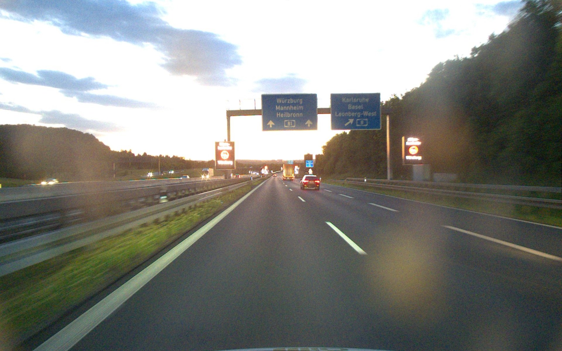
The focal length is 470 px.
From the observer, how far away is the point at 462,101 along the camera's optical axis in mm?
43325

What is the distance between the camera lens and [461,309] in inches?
219

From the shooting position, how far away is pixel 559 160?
81.8 feet

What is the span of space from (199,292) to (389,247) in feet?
17.0

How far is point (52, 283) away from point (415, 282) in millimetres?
4860

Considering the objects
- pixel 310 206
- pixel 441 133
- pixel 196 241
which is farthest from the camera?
pixel 441 133

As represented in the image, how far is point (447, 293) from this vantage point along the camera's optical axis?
6195 mm

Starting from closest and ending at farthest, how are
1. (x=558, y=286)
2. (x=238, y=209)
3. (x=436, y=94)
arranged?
1. (x=558, y=286)
2. (x=238, y=209)
3. (x=436, y=94)

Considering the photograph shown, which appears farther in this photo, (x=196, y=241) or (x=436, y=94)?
(x=436, y=94)

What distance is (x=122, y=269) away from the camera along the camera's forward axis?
7.85 metres

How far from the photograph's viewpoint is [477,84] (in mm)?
39641

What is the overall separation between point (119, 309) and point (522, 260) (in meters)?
7.25

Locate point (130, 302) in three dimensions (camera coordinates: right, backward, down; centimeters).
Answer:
(-184, -562, 148)

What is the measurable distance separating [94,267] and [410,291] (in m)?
4.78

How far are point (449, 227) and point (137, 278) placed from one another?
34.0 ft

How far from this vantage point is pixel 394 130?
53.1 metres

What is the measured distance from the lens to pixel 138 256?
9086 mm

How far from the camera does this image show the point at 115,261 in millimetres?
8151

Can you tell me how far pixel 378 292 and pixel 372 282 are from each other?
1.72 feet

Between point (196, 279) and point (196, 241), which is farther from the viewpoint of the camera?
point (196, 241)

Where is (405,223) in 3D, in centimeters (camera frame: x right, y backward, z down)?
(394, -1553, 160)

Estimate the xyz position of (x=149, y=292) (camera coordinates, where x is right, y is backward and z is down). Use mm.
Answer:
(-1753, -6094, 1478)

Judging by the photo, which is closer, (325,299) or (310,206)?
(325,299)
